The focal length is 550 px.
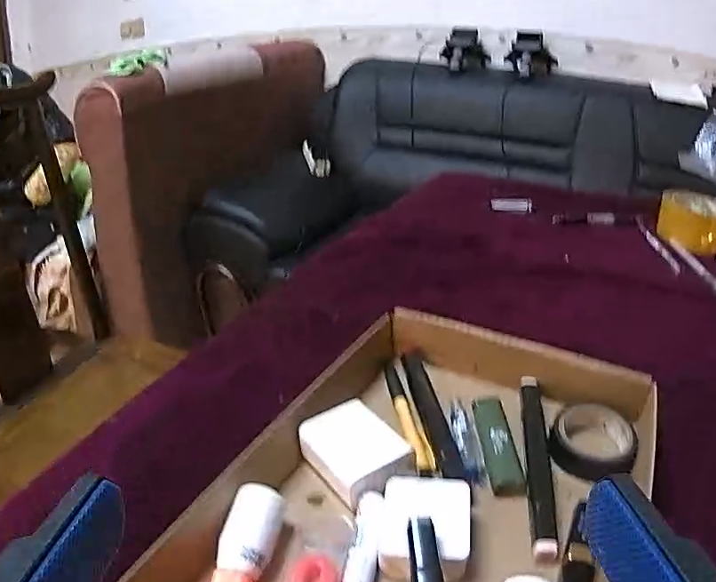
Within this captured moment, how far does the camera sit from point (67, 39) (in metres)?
2.341

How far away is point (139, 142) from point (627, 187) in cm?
129.6

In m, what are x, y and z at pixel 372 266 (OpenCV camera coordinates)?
(0.015, -0.025, 0.539)

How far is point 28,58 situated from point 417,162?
2444 millimetres

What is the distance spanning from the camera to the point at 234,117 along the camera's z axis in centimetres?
149.8

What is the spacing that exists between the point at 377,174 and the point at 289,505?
4.674 ft

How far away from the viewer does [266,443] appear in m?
0.284

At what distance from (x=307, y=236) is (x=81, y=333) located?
0.745 meters

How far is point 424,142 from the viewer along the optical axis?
1610mm

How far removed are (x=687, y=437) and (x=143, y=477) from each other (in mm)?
356

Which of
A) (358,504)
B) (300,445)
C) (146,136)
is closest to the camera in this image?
(358,504)

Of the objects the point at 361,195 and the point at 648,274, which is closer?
the point at 648,274

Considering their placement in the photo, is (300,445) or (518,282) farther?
(518,282)

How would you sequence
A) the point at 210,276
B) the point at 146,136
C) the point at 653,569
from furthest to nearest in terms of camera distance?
1. the point at 210,276
2. the point at 146,136
3. the point at 653,569

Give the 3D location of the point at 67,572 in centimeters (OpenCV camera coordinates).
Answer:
(-5.0, 4.8, 7.5)

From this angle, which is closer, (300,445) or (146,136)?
(300,445)

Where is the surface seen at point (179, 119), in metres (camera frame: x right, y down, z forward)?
(-0.459, -0.447, 1.308)

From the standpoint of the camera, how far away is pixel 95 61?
2.329 meters

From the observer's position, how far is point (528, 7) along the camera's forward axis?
1.537 meters

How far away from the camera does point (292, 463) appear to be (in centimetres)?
30.4

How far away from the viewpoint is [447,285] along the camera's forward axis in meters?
0.507

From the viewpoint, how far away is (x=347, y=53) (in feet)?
6.078

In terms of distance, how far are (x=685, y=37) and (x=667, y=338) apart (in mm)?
1474
